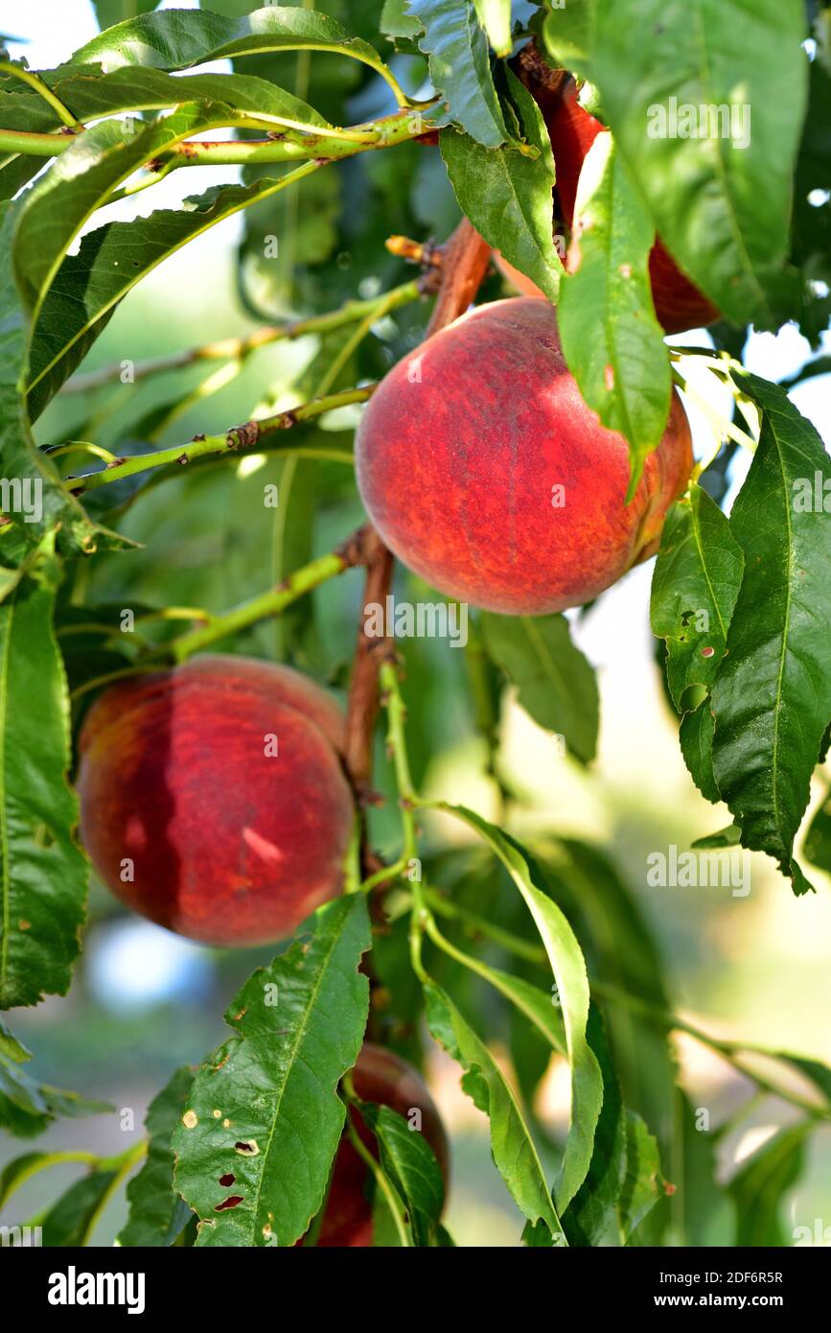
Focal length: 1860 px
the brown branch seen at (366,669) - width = 6 millimetres
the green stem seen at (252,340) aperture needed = 5 millimetres
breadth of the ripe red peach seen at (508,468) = 68 millimetres
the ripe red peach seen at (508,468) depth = 402 millimetres
